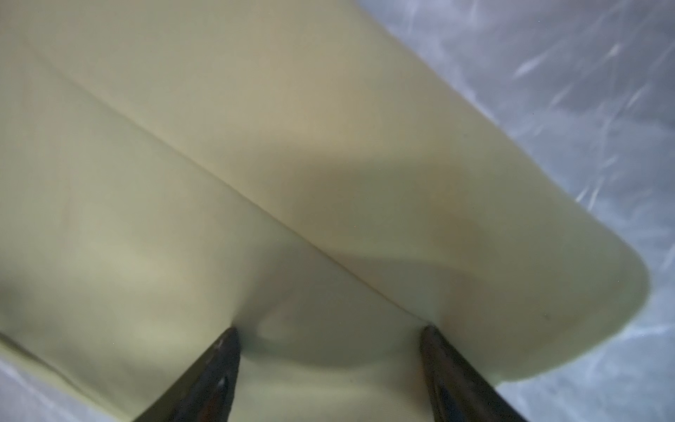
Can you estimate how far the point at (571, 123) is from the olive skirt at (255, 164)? 11.9 centimetres
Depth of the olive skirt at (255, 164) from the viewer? 9.1 centimetres
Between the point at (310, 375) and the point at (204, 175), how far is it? 8.7 centimetres
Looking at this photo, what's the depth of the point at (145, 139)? 8.8 centimetres
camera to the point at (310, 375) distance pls 9.9 centimetres
